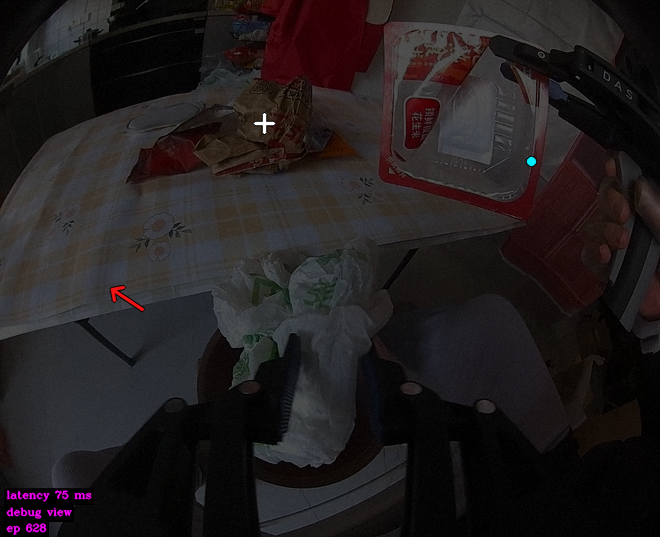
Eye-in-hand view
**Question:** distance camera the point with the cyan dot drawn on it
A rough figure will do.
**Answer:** 5 in

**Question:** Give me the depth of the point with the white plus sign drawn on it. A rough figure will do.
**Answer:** 10 in

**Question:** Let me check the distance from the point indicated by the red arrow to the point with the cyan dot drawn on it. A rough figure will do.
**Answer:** 14 in

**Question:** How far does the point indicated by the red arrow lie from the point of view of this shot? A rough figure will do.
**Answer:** 7 in

